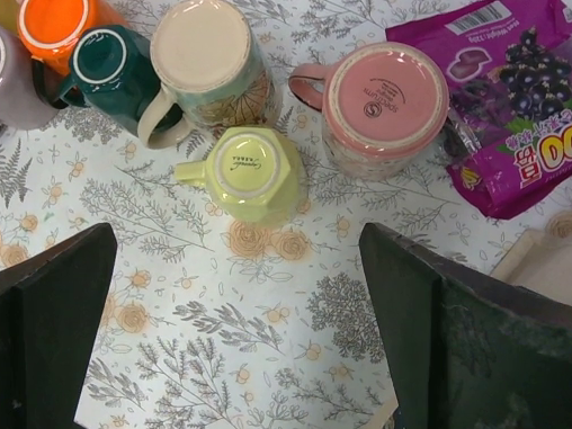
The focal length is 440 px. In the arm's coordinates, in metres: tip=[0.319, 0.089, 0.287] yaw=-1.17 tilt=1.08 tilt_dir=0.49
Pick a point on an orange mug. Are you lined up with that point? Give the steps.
Orange mug: at (61, 7)
Spot straight below the gripper: (291, 257)
Gap right in the image ≈ -0.196 m
Gap up in the image ≈ 0.226 m
Image right, in the arm's axes = (cos(yaw), sin(yaw)) = (cos(-1.17), sin(-1.17)) = (0.390, -0.921)
Image up, in the arm's axes = (-sin(yaw), cos(yaw)) = (0.921, 0.390)
Move = gap right × image right + gap up × image up = -0.196 × (0.390, -0.921) + 0.226 × (0.921, 0.390) = (0.132, 0.269) m
Goal = tip + move = (0.319, 0.089) + (0.132, 0.269) = (0.451, 0.358) m
Length of the move = √(0.132² + 0.269²) = 0.300 m
Lined up (within 0.02 m)? 0.300 ≥ 0.02, so no
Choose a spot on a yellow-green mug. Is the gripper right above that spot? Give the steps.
Yellow-green mug: at (251, 173)
Spot straight below the gripper: (291, 257)
Gap right in the image ≈ -0.019 m
Gap up in the image ≈ 0.057 m
Image right, in the arm's axes = (cos(yaw), sin(yaw)) = (cos(-1.17), sin(-1.17)) = (0.390, -0.921)
Image up, in the arm's axes = (-sin(yaw), cos(yaw)) = (0.921, 0.390)
Move = gap right × image right + gap up × image up = -0.019 × (0.390, -0.921) + 0.057 × (0.921, 0.390) = (0.045, 0.040) m
Goal = tip + move = (0.319, 0.089) + (0.045, 0.040) = (0.364, 0.129) m
Length of the move = √(0.045² + 0.040²) = 0.060 m
Lined up (within 0.02 m)? 0.060 ≥ 0.02, so no
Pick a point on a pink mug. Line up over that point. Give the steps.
Pink mug: at (382, 100)
Spot straight below the gripper: (291, 257)
Gap right in the image ≈ 0.075 m
Gap up in the image ≈ 0.104 m
Image right, in the arm's axes = (cos(yaw), sin(yaw)) = (cos(-1.17), sin(-1.17)) = (0.390, -0.921)
Image up, in the arm's axes = (-sin(yaw), cos(yaw)) = (0.921, 0.390)
Move = gap right × image right + gap up × image up = 0.075 × (0.390, -0.921) + 0.104 × (0.921, 0.390) = (0.125, -0.029) m
Goal = tip + move = (0.319, 0.089) + (0.125, -0.029) = (0.444, 0.060) m
Length of the move = √(0.125² + (-0.029)²) = 0.128 m
Lined up already (within 0.02 m)? 0.128 ≥ 0.02, so no
